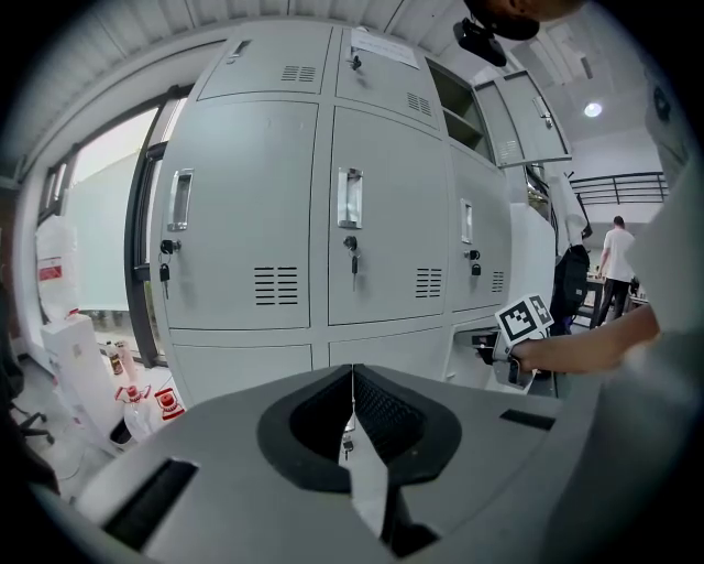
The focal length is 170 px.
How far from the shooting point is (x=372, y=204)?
27.5 cm

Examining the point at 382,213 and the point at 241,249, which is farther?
the point at 382,213

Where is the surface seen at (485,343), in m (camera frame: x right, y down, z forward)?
(0.268, 0.118, 0.267)

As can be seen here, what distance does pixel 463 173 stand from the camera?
32.8 cm

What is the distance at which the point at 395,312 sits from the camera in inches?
12.33

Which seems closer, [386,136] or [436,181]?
[386,136]

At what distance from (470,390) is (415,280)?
0.269m

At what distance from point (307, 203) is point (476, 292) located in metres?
0.453

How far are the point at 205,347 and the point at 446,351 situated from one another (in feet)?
1.709

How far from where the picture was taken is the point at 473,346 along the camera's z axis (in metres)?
0.288

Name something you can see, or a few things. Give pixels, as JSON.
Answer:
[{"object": "person", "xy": [618, 248]}]

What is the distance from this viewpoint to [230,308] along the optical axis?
0.232 m

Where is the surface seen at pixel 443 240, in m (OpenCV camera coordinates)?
(0.203, -0.094, 0.328)

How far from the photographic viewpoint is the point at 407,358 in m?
0.337

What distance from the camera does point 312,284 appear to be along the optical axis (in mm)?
264

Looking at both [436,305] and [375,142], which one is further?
[436,305]

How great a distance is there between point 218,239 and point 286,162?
0.541 ft

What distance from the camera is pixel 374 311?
0.300 m
